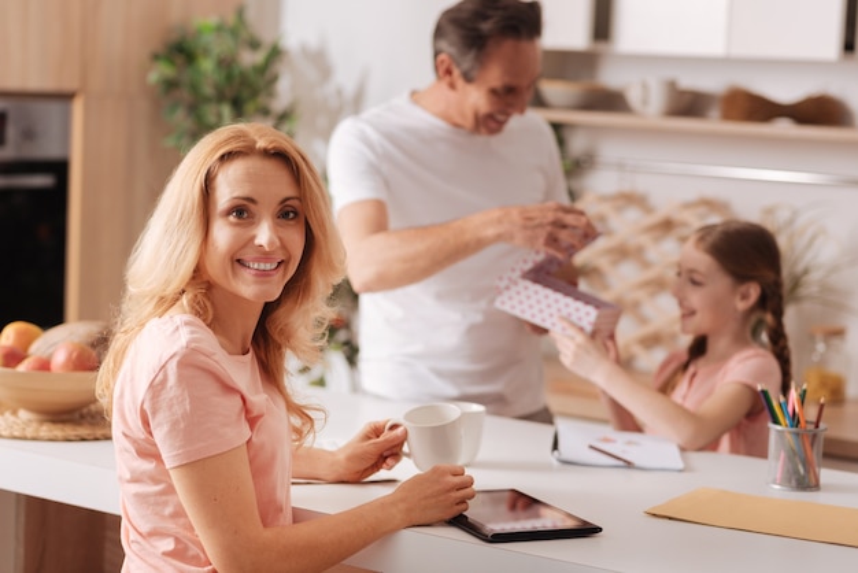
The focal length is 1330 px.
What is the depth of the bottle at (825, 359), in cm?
334.2
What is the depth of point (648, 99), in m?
3.510
